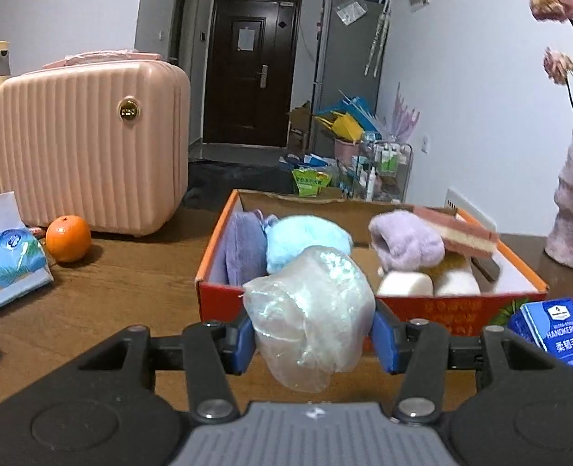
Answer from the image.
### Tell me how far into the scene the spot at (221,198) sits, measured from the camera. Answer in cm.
124.6 centimetres.

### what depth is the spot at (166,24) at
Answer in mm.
2632 millimetres.

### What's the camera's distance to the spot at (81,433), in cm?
4.7 centimetres.

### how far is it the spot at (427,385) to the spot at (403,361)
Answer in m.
0.033 metres.

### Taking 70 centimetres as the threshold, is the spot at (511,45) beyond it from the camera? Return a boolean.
True

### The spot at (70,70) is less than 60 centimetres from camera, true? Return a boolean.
True

